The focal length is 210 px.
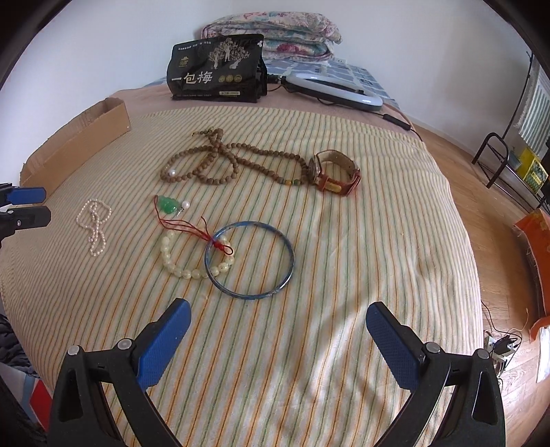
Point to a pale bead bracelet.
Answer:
(188, 264)

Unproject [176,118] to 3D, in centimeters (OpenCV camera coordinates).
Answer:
(-18.3, -22.1, 31.2)

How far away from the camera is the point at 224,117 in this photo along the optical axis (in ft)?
0.996

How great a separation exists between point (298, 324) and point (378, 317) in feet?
0.208

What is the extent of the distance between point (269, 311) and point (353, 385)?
0.278 feet

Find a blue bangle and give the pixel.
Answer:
(250,260)

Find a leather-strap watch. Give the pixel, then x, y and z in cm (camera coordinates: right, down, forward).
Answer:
(334, 172), at (6.9, -7.8, 23.4)

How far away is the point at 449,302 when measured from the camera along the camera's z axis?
15.1 centimetres

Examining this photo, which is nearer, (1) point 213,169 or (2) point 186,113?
(1) point 213,169

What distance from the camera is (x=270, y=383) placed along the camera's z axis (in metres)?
0.117

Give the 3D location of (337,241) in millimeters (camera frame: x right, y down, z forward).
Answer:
(54, 2, 182)

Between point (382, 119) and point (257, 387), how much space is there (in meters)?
0.504

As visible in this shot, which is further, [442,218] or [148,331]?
[442,218]

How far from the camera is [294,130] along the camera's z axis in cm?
27.8

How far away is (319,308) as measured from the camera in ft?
0.481

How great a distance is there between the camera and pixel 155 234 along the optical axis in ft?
0.574

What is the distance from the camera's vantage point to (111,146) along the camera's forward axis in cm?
26.9

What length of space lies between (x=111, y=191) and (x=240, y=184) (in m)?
0.172

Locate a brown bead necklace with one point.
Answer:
(219, 162)

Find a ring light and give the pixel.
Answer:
(334, 89)

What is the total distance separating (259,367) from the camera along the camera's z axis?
12.2cm

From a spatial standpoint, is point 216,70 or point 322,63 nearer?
point 216,70

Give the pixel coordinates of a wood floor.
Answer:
(488,206)
